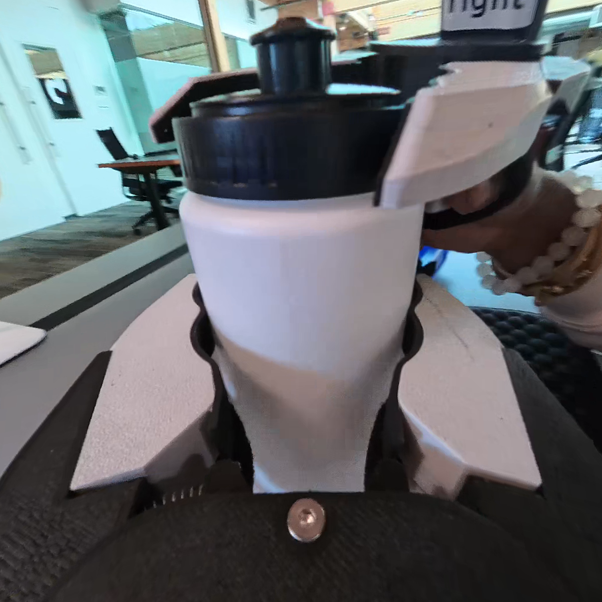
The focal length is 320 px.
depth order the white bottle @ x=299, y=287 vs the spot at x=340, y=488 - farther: The spot at x=340, y=488
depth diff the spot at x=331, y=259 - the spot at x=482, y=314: -10 in
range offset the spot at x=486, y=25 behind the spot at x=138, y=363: 2 in
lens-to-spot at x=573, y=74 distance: 3 in
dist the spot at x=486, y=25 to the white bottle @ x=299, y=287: 7 in
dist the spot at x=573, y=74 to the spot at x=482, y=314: 10 in
